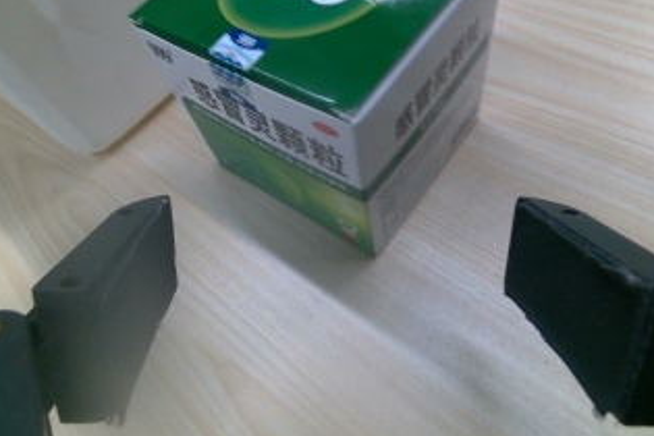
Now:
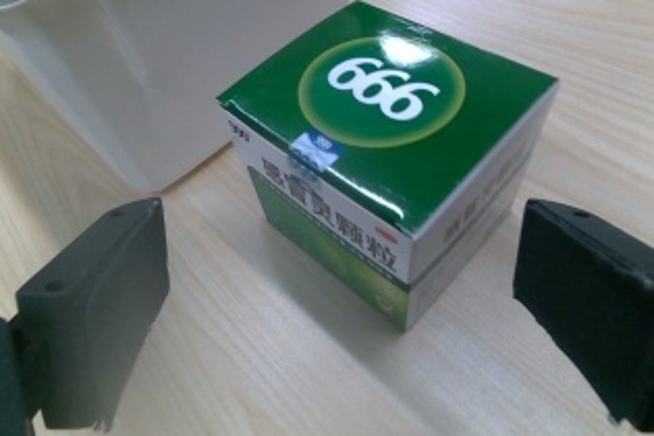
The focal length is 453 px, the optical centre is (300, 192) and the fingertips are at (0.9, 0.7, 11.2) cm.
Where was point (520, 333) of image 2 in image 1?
[500, 241]
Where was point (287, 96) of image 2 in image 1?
[206, 2]
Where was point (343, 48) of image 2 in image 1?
out of view
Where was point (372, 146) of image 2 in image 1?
[301, 35]
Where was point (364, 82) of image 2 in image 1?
out of view
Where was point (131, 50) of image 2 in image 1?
out of view
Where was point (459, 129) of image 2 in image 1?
[398, 3]
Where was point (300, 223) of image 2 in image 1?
[246, 152]
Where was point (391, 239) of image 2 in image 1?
[331, 133]
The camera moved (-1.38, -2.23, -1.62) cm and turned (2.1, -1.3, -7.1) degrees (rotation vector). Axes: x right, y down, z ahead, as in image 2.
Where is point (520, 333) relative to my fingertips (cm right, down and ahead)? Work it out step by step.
In image 1: (500, 241)
Lens distortion: small
Without the rotation = (500, 241) rotated by (-2.1, 1.3, 7.1) degrees = (505, 284)
Parallax in y = 284 - 333 = -49 px
Pixels from centre = 284 - 192 = 92 px
Depth = (focal length * move down - pixels from centre * move ahead) / parallax = (453 * (-2.23) - 92 * (-1.62)) / (-49) = (-1010.19 - (-149.04)) / (-49) = -861.15 / (-49) = 17.6 cm
Right of the camera = (x - centre x) * depth / focal length = (520 - 300) * 17.6 / 453 = 8.5 cm
Down from the camera = (y - centre y) * depth / focal length = (333 - 192) * 17.6 / 453 = 5.5 cm
Offset = (right, down, depth) - fingertips = (8.5, 5.5, 17.6) - (0.9, 0.7, 11.2) = (7.6, 4.8, 6.4) cm
Would closing now pinch that exact spot? no
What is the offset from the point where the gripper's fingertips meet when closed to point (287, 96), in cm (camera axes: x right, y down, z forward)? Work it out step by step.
In image 1: (206, 2)
Lens distortion: small
Without the rotation = (206, 2) rotated by (-2.1, 1.3, 7.1) degrees = (241, 13)
Parallax in y = 13 - 96 = -83 px
Pixels from centre = 13 - 192 = -179 px
Depth = (focal length * move down - pixels from centre * move ahead) / parallax = (453 * (-2.23) - (-179) * (-1.62)) / (-83) = (-1010.19 - 289.98) / (-83) = -1300.17 / (-83) = 15.7 cm
Right of the camera = (x - centre x) * depth / focal length = (287 - 300) * 15.7 / 453 = -0.5 cm
Down from the camera = (y - centre y) * depth / focal length = (96 - 192) * 15.7 / 453 = -3.3 cm
Offset = (right, down, depth) - fingertips = (-0.5, -3.3, 15.7) - (0.9, 0.7, 11.2) = (-1.4, -4.0, 4.5) cm
Would closing now pinch that exact spot? no
